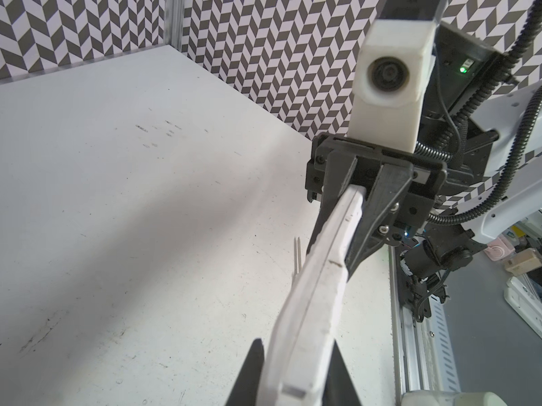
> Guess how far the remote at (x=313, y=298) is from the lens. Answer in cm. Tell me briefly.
The remote at (x=313, y=298) has a depth from the camera of 6.8cm.
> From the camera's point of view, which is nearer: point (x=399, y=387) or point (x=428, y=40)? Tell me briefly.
Comparing point (x=399, y=387) and point (x=428, y=40), the smaller distance from the camera belongs to point (x=428, y=40).
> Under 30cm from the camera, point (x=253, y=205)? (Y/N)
N
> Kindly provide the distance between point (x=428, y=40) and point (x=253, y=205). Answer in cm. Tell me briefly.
A string stretched from point (x=428, y=40) to point (x=253, y=205) would measure 33.2cm.
